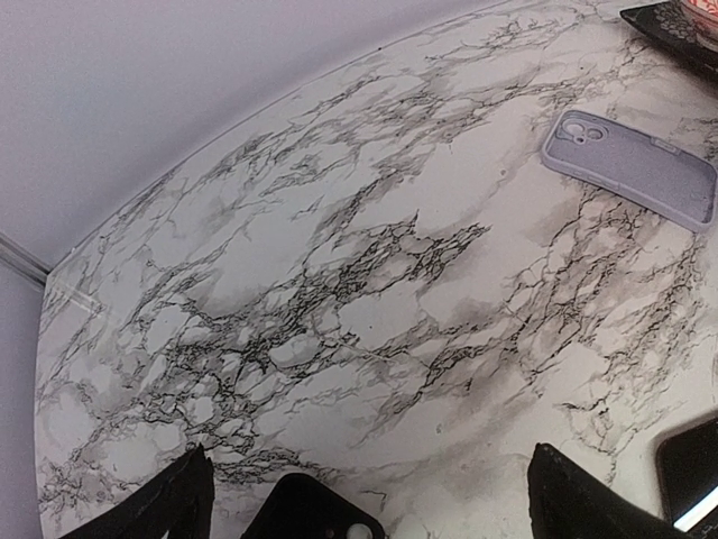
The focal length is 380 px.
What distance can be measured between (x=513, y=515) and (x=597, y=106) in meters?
0.345

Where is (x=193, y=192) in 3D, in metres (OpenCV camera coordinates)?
(-0.202, -0.099, 0.405)

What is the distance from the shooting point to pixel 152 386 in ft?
0.948

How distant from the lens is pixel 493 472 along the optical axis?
0.187m

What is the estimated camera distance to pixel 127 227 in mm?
425

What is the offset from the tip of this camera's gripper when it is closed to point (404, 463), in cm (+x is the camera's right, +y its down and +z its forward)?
(2.2, 5.7, 11.2)

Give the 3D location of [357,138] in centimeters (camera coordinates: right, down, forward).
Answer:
(-0.9, -13.6, 35.5)

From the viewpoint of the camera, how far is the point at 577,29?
14.04 inches

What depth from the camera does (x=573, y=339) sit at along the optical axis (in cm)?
20.7

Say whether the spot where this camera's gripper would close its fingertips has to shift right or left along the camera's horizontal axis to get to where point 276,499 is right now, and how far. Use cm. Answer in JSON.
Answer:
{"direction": "left", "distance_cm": 5.7}

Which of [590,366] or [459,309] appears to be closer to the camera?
[590,366]

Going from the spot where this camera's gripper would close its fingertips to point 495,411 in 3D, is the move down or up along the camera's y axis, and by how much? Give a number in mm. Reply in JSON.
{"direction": "down", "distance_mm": 25}

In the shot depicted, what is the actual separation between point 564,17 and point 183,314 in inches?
22.83

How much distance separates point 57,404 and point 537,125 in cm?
58.4

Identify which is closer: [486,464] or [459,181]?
[486,464]

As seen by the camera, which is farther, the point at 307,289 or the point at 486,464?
the point at 307,289

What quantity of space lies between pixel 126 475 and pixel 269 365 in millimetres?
177

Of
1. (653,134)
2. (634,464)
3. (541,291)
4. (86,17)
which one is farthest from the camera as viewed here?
(86,17)

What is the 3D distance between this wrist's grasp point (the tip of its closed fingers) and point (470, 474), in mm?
128

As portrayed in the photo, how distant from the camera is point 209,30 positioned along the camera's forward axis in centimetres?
36.8

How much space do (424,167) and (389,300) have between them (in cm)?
12.4

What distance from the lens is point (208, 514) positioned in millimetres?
86

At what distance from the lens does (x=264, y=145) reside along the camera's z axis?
0.403 metres

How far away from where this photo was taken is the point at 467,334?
232 mm

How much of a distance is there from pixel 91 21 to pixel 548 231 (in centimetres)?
52.3

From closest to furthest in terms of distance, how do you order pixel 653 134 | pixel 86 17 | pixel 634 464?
1. pixel 634 464
2. pixel 653 134
3. pixel 86 17

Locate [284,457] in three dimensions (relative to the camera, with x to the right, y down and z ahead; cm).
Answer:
(-5.4, 11.9, 22.7)
